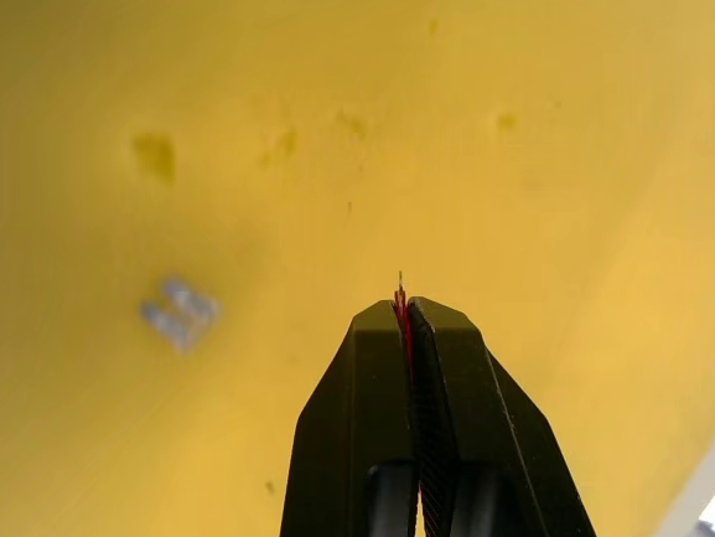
Distance from camera: which is greater, the whitish-grey fuse near <179, 313> or point <399, 306>?
Answer: the whitish-grey fuse near <179, 313>
Work out how far point <424, 140> is from the camera's viewpoint.
Answer: 14.7 cm
how much further is point <250, 228> than point <368, 342> from the cam
Answer: 6.2 cm
Distance to point <223, 344> exceeds distance to point <446, 313> by how much?
Answer: 6.3 cm
